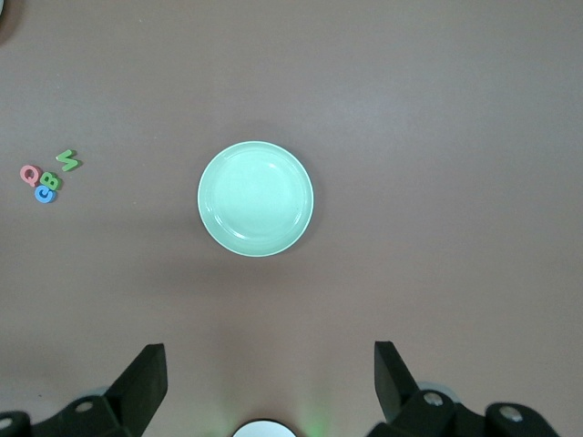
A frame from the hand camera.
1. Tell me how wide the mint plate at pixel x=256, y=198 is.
My estimate is 20.0 cm.
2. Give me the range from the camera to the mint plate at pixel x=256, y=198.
Close to 62.3 cm.
